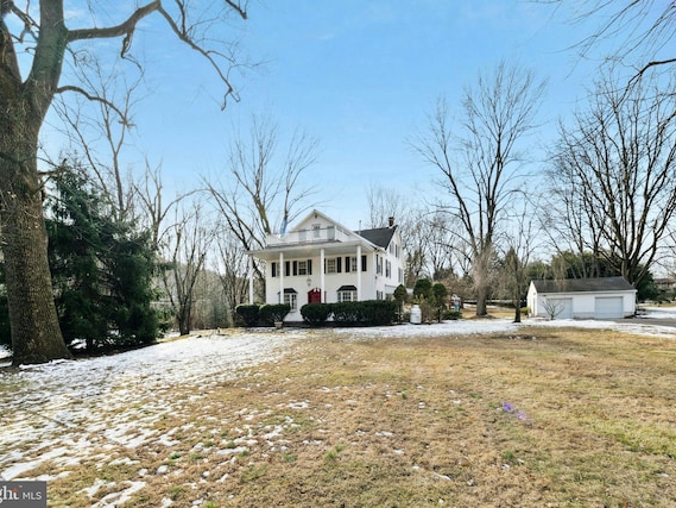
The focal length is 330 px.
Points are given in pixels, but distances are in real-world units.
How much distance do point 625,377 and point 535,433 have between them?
149 inches

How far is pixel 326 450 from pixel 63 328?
10659 mm

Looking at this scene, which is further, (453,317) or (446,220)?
(446,220)

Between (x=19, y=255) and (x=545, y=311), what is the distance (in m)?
28.4

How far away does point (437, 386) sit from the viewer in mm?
5556

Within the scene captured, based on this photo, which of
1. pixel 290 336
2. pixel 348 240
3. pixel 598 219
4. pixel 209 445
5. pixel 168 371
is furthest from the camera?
pixel 598 219

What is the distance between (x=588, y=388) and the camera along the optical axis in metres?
5.25

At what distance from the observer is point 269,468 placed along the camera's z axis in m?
2.99

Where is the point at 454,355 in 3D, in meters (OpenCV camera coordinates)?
(2.97, 2.57, 8.45)

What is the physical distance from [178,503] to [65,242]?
446 inches

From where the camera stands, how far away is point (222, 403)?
16.0 feet

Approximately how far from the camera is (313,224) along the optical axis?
23776 millimetres

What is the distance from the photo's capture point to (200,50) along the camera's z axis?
32.6ft

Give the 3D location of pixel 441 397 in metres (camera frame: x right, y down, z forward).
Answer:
(1.53, 2.13, 4.93)

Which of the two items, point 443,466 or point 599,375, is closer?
point 443,466

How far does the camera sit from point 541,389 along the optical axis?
5.22m

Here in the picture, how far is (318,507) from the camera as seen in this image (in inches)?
94.8

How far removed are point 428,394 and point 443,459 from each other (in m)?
2.09

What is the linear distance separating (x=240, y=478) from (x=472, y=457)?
209 centimetres

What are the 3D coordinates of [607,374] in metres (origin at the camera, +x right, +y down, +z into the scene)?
(5.06, 2.25, 6.17)

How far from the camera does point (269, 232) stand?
27213 millimetres

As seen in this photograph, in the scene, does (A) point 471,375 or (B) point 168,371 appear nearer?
(A) point 471,375

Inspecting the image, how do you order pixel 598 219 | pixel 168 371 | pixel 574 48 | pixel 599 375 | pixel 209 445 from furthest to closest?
pixel 598 219
pixel 168 371
pixel 599 375
pixel 209 445
pixel 574 48
